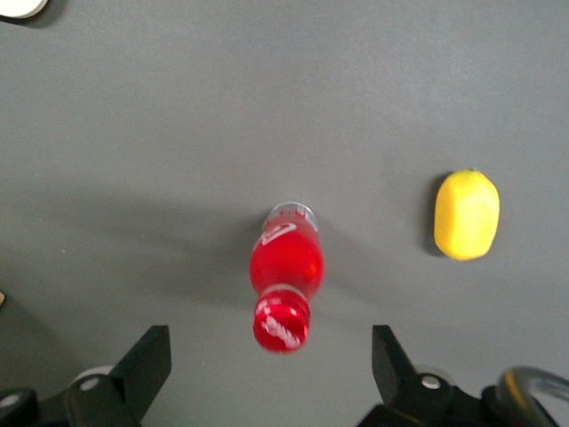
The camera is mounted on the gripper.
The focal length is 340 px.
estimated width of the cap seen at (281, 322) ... 1 in
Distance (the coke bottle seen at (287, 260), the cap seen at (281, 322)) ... 2 in
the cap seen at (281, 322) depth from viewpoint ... 6 in
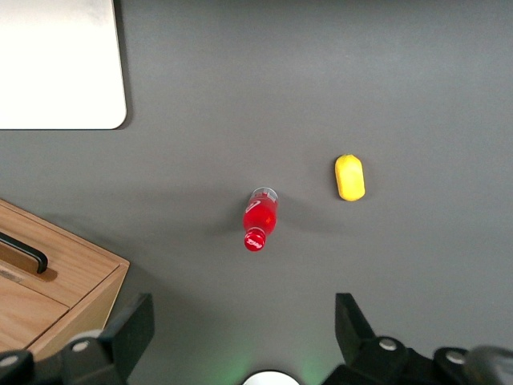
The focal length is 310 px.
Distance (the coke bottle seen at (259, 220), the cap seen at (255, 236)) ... 2 in
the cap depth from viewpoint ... 16 in
